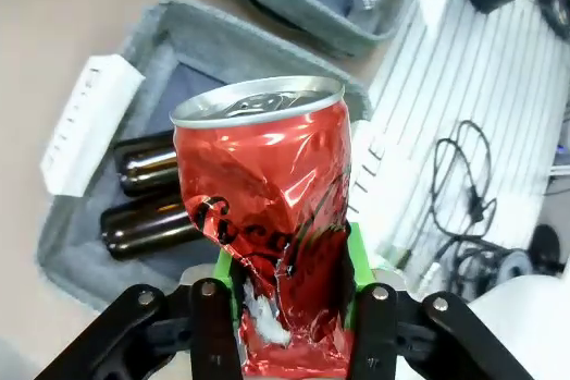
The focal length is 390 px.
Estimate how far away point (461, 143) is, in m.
0.636
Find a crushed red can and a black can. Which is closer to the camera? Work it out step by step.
Crushed red can: pixel (261, 145), depth ~ 10.2 cm
Black can: pixel (146, 160), depth ~ 34.5 cm
Comparison: 10.2 < 34.5
Closer to the camera: crushed red can
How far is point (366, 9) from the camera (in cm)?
44.6
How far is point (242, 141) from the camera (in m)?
0.102
